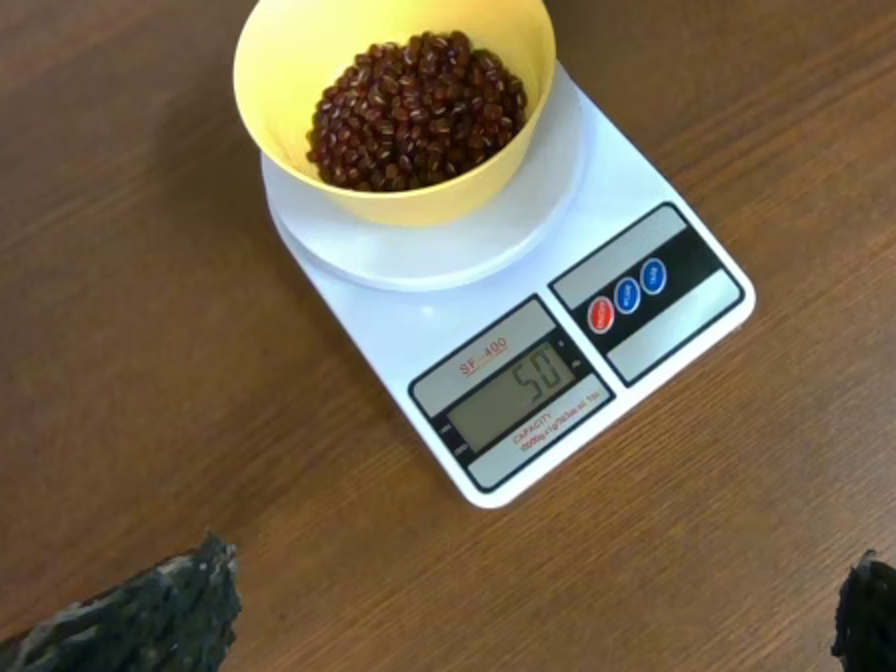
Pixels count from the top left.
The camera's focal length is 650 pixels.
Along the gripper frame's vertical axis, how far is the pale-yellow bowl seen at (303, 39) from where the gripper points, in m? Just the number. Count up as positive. 0.075
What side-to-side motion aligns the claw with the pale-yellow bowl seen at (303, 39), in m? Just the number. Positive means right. -0.101
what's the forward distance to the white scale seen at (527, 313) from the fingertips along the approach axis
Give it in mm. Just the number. 186
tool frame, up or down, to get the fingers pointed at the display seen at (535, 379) down
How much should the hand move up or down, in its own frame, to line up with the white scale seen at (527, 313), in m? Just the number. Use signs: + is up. -0.031
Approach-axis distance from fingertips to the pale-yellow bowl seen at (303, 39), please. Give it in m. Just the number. 0.227
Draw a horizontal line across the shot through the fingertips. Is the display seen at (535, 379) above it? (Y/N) Y
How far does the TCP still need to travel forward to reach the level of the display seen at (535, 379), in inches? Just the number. 6.7
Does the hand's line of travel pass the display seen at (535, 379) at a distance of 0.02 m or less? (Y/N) N
